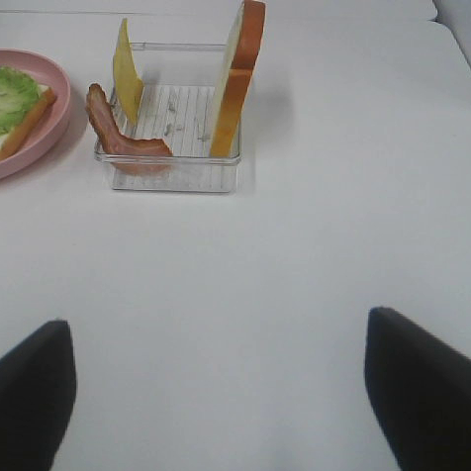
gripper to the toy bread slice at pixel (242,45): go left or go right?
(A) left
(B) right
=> B
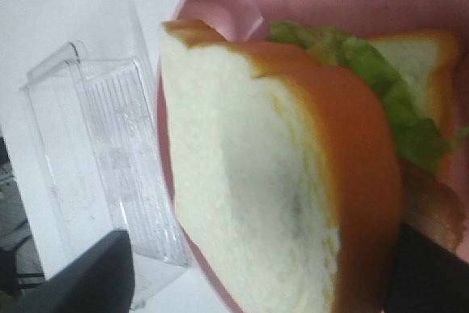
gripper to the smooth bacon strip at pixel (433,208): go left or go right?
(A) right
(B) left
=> A
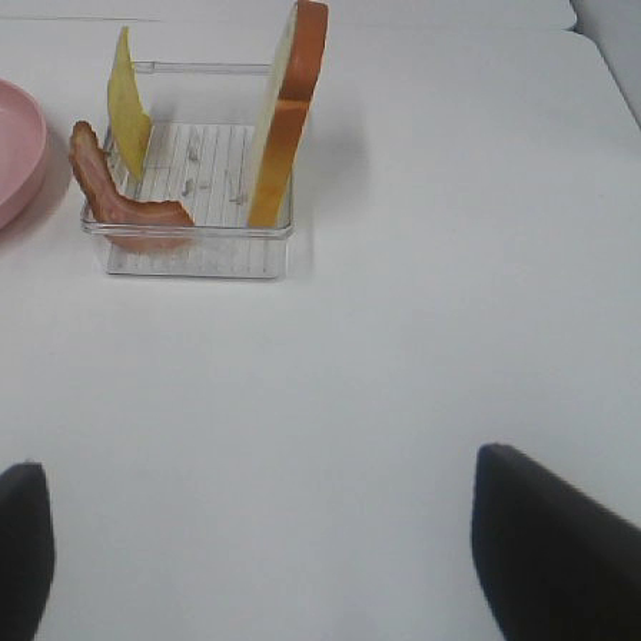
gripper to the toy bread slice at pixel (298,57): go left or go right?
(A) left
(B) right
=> B
